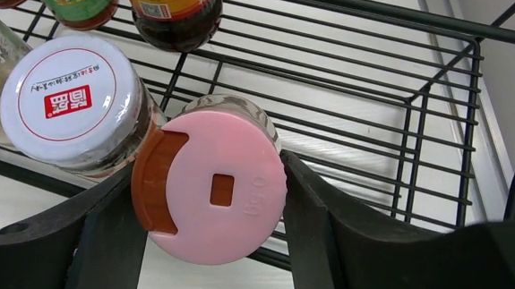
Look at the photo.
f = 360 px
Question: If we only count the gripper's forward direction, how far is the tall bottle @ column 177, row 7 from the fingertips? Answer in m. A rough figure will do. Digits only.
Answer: 0.11

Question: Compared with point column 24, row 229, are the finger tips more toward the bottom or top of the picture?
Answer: top

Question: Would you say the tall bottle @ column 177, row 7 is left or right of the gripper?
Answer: left

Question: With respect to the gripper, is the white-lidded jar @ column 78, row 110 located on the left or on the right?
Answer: left

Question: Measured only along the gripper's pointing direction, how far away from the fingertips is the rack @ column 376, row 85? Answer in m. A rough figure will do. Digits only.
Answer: 0.20

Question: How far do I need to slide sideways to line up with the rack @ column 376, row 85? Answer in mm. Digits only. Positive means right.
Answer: 174

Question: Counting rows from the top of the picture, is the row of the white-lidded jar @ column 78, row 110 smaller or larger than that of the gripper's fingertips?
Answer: smaller

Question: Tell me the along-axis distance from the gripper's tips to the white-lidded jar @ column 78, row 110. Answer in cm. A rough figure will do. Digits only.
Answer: 2

